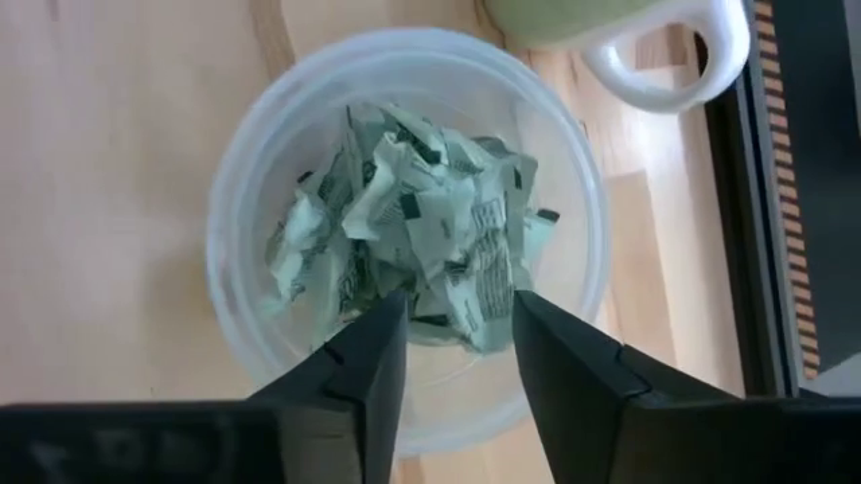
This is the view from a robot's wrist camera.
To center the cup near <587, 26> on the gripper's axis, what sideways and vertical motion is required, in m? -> 0.049 m to the right and 0.073 m up
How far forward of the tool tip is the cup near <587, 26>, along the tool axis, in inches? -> 3.3 in
